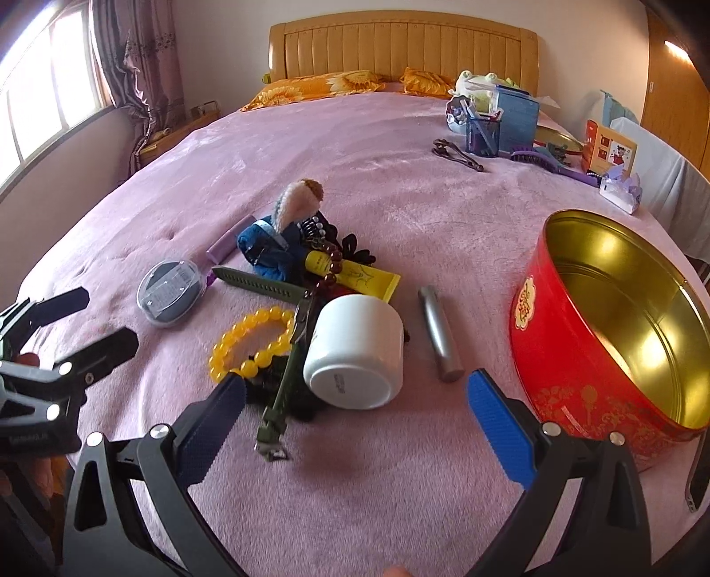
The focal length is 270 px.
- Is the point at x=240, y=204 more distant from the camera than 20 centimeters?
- Yep.
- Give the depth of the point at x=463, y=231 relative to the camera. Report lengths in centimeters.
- 30.1 centimeters.
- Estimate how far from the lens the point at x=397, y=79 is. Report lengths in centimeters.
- 128.2 centimeters.
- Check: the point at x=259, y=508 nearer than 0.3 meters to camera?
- Yep.
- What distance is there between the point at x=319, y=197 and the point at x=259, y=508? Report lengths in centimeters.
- 24.5 centimeters.
